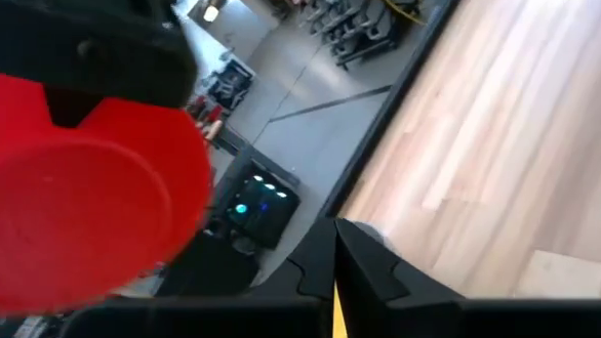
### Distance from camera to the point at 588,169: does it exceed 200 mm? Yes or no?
yes

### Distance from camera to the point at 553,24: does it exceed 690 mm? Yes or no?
no

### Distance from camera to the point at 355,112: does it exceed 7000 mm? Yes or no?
no

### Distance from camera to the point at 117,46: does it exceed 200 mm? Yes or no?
no

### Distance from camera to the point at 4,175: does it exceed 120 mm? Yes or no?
yes

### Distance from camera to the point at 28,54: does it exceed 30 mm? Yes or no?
yes

